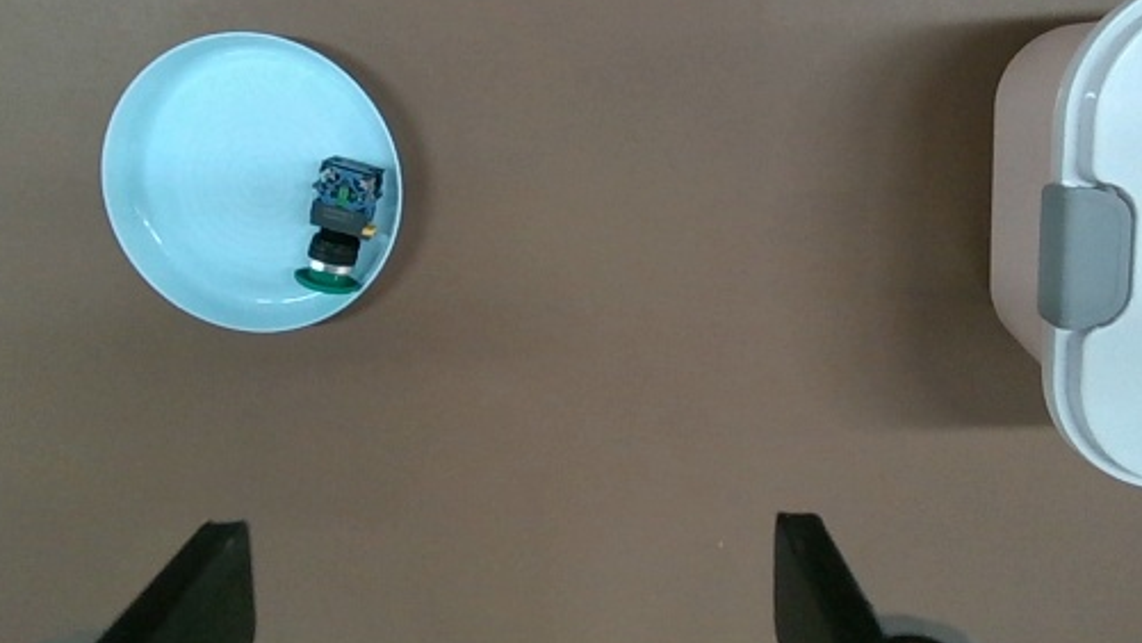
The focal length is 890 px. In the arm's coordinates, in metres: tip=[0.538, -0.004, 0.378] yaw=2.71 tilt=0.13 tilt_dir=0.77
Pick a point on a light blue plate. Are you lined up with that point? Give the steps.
Light blue plate: pixel (219, 137)
Going straight down, the gripper lands at: (587, 171)
Offset right in the image ≈ -0.227 m
Offset up in the image ≈ 0.022 m
Image right, in the arm's axes = (cos(yaw), sin(yaw)) = (cos(2.71), sin(2.71)) = (-0.908, 0.418)
Image up, in the arm's axes = (-sin(yaw), cos(yaw)) = (-0.418, -0.908)
Move = offset right × image right + offset up × image up = -0.227 × (-0.908, 0.418) + 0.022 × (-0.418, -0.908) = (0.197, -0.115) m
Goal = tip + move = (0.538, -0.004) + (0.197, -0.115) = (0.735, -0.119) m
Distance to move = √(0.197² + (-0.115)²) = 0.228 m
Lined up (within 0.02 m)? 0.228 ≥ 0.02, so no
